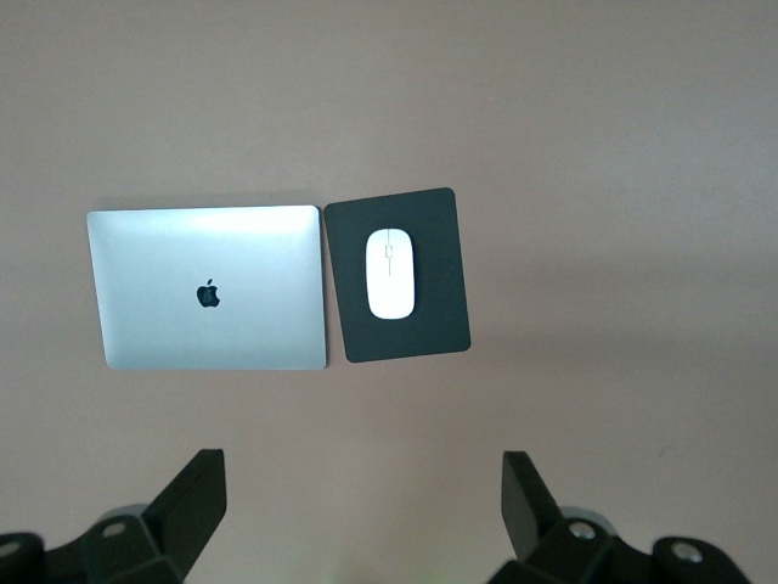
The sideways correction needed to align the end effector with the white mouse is 0.003 meters right.
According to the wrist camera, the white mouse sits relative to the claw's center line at 0.083 meters up.
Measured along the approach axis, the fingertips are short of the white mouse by 0.419 meters.
